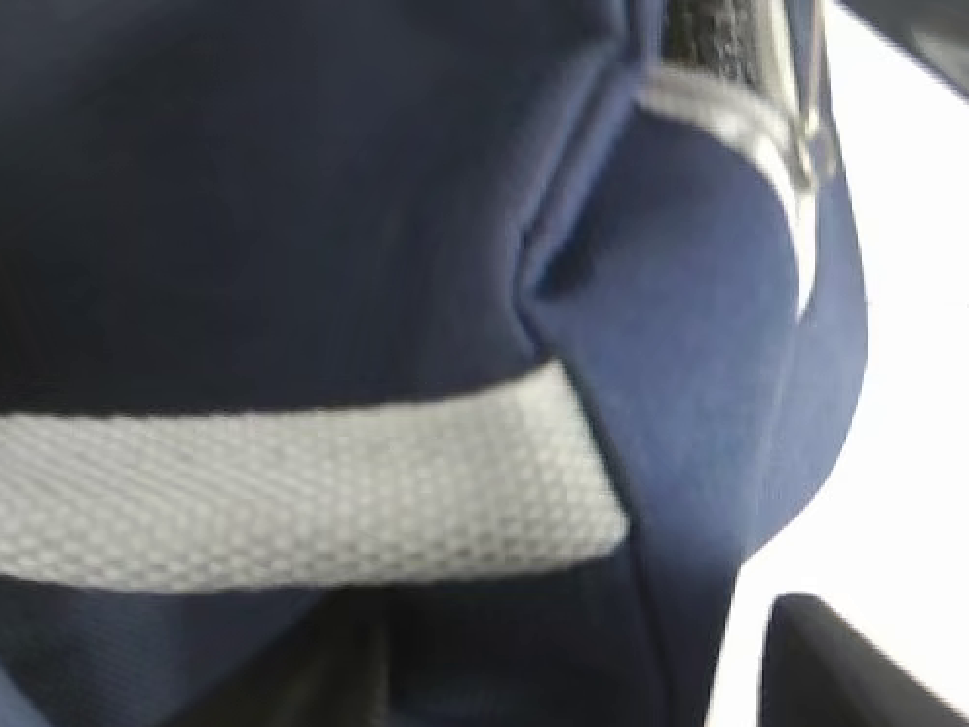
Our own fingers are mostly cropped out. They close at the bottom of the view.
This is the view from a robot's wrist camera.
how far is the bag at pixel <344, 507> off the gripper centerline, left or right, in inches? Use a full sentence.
With respect to the gripper tips, the lateral displacement of the bag at pixel <344, 507> is 1.0 inches left.
